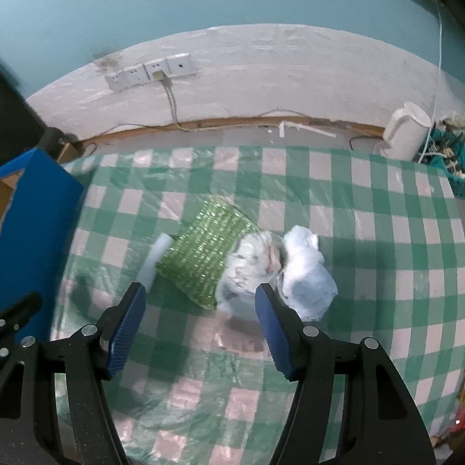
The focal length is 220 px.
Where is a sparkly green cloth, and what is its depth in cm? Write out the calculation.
Pixel: (194, 259)
Edges: (182, 291), (241, 212)
Apparent size = sqrt((241 - 182)**2 + (291 - 212)**2) = 99 px
Actual size ~ 10.7 cm
Distance = focal length * actual size / apparent size = 220 * 10.7 / 99 = 23.8 cm
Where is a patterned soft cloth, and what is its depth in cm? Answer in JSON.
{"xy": [186, 400], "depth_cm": 17.8}
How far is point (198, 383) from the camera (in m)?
0.19
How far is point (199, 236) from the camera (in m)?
0.24
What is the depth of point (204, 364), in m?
0.20
